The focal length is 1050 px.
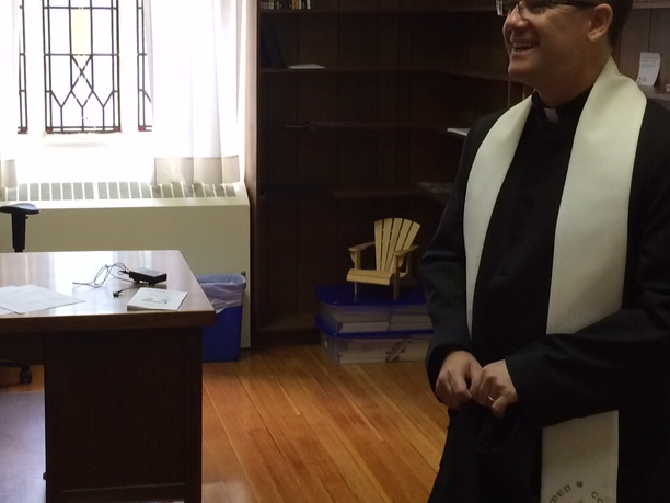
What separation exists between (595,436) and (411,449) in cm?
215

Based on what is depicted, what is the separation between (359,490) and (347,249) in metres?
2.08

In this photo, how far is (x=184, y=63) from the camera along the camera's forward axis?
16.7 feet

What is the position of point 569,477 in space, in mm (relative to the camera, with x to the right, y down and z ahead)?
(407, 392, 1889)

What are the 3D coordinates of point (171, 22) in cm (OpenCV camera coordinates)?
(-80, -111, 504)

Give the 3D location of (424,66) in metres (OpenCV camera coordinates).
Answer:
(0.44, -0.93, 5.32)

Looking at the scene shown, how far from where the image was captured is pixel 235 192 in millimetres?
5267

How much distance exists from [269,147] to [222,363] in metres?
1.13

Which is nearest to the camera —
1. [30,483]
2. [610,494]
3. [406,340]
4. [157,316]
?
[610,494]

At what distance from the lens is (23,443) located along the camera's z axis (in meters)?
3.96

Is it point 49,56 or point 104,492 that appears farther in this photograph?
point 49,56

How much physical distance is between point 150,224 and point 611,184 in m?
3.50

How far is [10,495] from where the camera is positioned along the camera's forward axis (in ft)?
11.5

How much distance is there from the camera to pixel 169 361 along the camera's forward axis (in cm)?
297

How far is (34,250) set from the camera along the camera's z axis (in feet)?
16.5

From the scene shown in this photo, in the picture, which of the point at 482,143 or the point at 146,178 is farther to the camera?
the point at 146,178

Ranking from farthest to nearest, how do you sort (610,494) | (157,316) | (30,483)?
(30,483) → (157,316) → (610,494)

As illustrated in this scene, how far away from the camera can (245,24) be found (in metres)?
5.16

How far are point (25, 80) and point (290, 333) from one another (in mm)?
1835

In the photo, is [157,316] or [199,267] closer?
[157,316]

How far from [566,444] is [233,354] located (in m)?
3.31

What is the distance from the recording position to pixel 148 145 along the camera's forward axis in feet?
17.5

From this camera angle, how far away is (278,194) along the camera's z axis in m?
5.19
